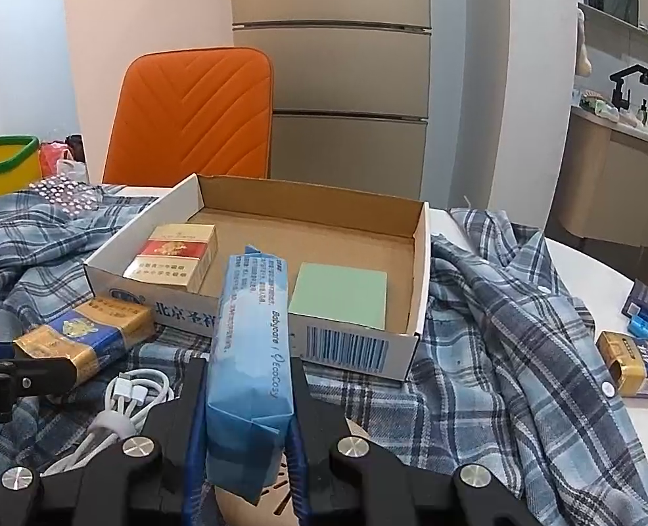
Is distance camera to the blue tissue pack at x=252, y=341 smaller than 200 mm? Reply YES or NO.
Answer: YES.
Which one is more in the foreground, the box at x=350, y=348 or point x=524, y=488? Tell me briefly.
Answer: Point x=524, y=488 is the nearer one.
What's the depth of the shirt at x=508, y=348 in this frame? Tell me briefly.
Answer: It's roughly 245 mm from the lens.
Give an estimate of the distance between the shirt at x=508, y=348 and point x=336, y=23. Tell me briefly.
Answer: Looks like 920 mm.
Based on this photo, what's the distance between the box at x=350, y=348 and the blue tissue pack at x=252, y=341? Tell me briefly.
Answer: 135 mm or so.
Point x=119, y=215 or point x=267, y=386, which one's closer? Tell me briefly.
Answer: Going with point x=267, y=386.
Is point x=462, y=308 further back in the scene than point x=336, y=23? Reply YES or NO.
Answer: NO.
